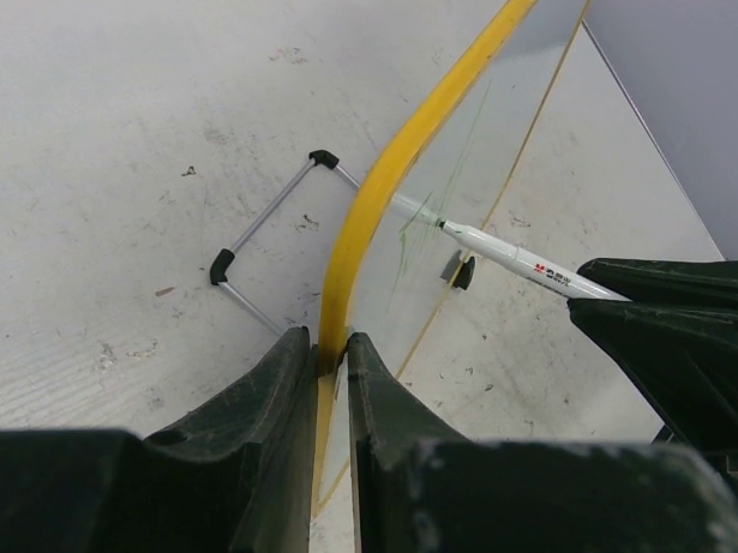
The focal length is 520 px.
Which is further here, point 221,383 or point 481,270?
point 481,270

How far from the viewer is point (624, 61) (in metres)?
0.82

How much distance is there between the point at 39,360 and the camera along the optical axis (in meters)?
0.28

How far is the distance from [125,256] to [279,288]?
10.6 cm

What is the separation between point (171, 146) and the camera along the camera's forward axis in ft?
1.20

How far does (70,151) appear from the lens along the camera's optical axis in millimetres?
329

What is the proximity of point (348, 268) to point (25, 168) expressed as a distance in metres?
0.30

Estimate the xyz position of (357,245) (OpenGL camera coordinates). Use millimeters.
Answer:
(-3, 6, -109)

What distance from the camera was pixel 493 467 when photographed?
0.03 metres

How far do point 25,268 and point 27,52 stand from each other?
153 mm

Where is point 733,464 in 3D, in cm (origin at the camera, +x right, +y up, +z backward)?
(14.4, -7.5, -20.8)

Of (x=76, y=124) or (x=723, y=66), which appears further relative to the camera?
(x=723, y=66)

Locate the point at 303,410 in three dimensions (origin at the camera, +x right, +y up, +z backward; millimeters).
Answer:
(-15, -29, -113)

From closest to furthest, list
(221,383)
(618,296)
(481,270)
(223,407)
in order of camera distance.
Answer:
(223,407)
(618,296)
(221,383)
(481,270)

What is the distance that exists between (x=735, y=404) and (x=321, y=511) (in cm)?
24.8

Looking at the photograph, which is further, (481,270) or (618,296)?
(481,270)

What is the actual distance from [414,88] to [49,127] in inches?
13.19

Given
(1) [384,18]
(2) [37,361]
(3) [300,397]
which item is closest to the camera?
(3) [300,397]

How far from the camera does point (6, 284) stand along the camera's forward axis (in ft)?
0.94

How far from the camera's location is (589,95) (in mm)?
710

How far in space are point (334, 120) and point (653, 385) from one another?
337 millimetres

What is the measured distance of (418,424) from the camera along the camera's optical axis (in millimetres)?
82

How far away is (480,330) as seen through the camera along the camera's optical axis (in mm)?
468
